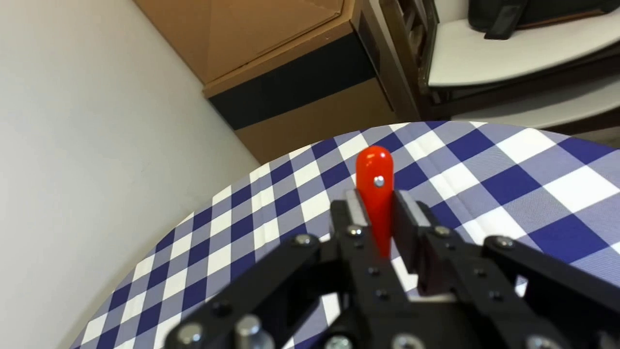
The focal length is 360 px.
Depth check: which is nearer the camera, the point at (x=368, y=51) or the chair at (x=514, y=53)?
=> The chair at (x=514, y=53)
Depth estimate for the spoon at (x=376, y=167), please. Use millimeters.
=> 167 mm
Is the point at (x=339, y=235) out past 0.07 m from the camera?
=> Yes
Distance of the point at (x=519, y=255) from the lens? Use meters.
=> 0.113 m
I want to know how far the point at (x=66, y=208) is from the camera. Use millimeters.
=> 716 mm
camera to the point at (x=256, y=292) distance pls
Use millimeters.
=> 95 mm
